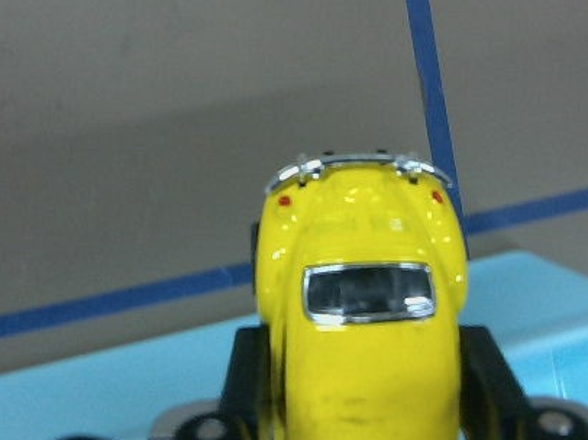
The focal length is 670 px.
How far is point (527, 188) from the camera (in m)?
0.305
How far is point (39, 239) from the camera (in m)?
0.285
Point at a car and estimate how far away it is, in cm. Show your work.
Pixel: (358, 252)
Endpoints: (258, 311), (458, 311)
Apparent span = 458 - 258 = 200 px
True span ≈ 4.4 cm
Distance from the camera = focal length · true span / apparent span = 670 · 4.4 / 200 = 14.7 cm
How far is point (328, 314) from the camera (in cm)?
13.3
